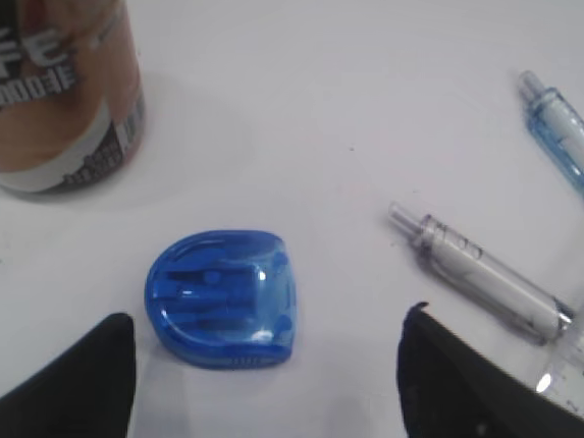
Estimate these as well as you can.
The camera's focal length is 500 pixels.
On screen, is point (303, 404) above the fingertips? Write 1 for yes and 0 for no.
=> 0.
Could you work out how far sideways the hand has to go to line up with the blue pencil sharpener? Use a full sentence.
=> The lateral offset of the blue pencil sharpener from the gripper fingertips is 1.2cm left.
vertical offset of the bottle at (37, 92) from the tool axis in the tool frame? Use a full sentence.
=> The gripper's vertical error to the bottle at (37, 92), expressed in its own frame, is 5.8cm up.
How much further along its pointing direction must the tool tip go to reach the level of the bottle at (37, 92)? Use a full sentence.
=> To be level with the bottle at (37, 92), the gripper must still advance 1.7cm.
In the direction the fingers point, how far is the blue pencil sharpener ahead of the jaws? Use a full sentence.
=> The forward distance from the fingertips along the tool axis to the blue pencil sharpener is 1.6cm.
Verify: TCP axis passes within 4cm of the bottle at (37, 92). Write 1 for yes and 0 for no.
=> 0
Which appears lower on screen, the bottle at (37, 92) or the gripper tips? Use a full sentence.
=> In the photo, the gripper tips appear lower than the bottle at (37, 92).
